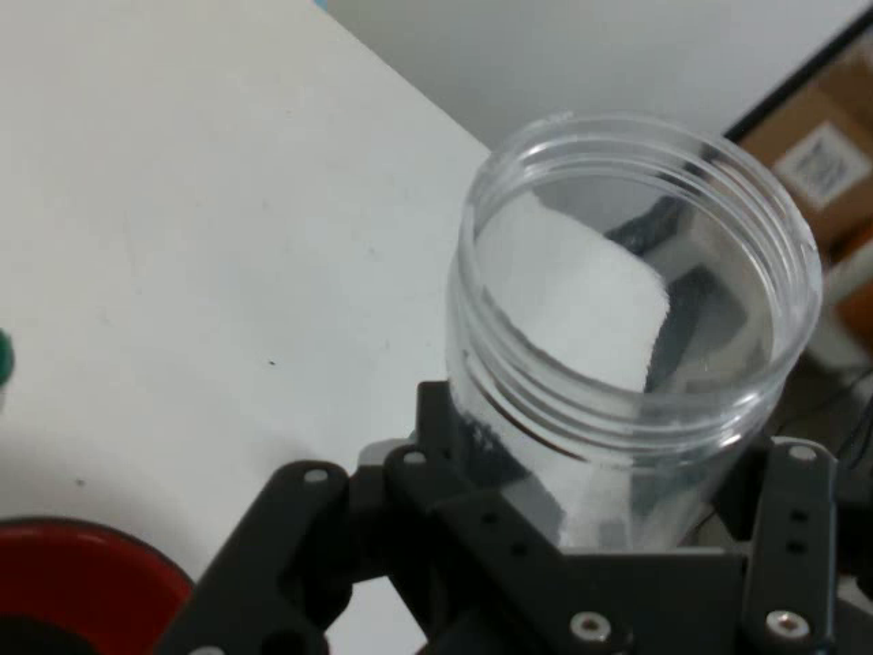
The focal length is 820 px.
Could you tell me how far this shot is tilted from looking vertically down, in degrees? 48
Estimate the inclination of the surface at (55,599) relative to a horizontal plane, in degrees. 64
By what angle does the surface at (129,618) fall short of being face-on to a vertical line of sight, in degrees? 66
